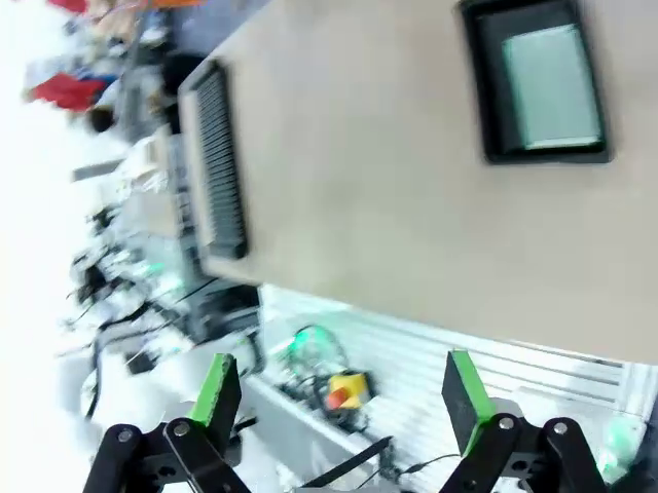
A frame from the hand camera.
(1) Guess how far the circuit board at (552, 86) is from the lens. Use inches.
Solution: About 11.3 in from the camera.
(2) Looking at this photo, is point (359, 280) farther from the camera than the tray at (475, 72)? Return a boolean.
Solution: True
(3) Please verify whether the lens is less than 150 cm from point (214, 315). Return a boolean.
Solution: False
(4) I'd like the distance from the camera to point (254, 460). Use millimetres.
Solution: Depth: 3091 mm.
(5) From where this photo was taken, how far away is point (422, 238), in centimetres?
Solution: 47.0 cm or so.
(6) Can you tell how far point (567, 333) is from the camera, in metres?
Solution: Around 0.334 m.
